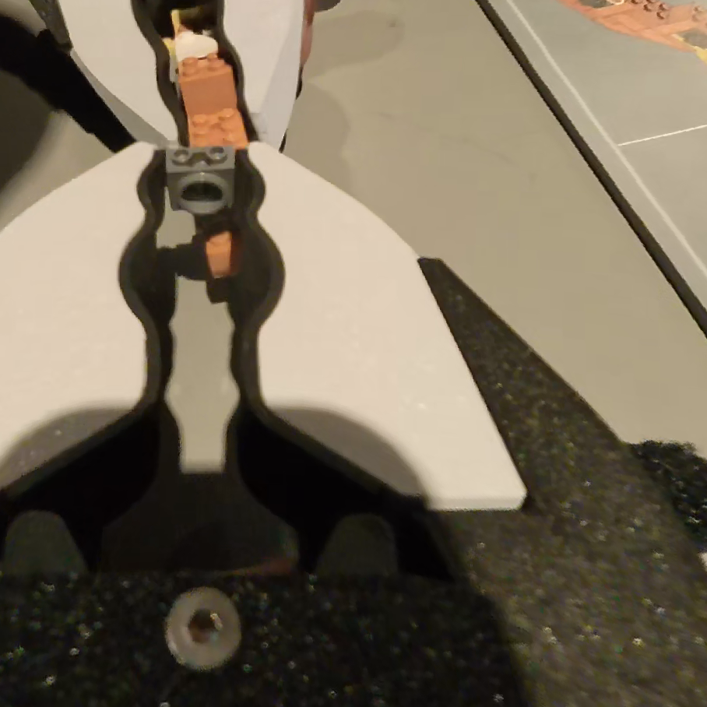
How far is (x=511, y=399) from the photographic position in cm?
8.4

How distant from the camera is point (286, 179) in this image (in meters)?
0.11

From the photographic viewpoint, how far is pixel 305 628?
57 mm

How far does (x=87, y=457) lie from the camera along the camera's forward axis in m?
0.07

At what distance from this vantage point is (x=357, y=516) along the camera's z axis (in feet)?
0.23

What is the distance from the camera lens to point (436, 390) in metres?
0.08

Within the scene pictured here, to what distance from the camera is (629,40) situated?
0.22 metres

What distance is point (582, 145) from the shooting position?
20.9 centimetres

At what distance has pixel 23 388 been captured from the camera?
0.07 m
